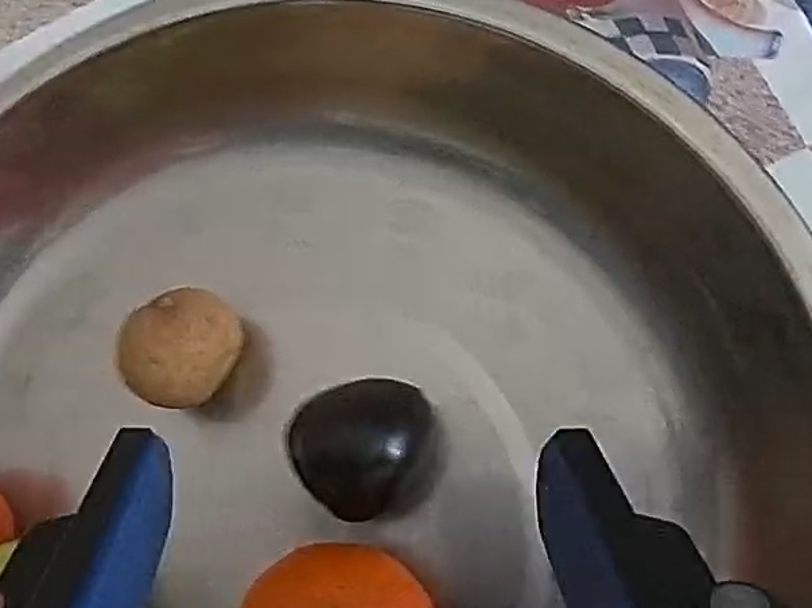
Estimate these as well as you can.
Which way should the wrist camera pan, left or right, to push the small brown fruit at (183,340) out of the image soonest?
right
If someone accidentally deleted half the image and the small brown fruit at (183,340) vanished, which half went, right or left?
left
